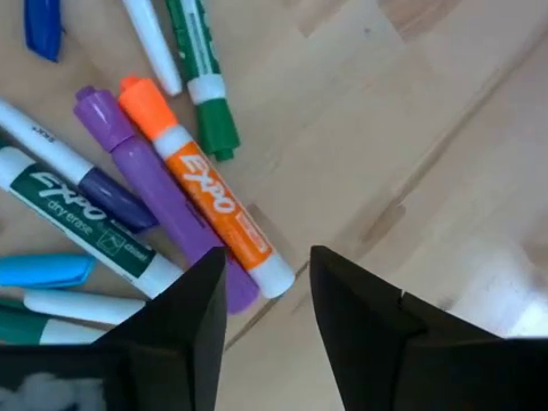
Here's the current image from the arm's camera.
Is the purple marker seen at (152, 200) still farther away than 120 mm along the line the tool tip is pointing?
No.
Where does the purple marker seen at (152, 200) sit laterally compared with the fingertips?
Left 5 cm.
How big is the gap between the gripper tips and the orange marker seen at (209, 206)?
About 7 cm.
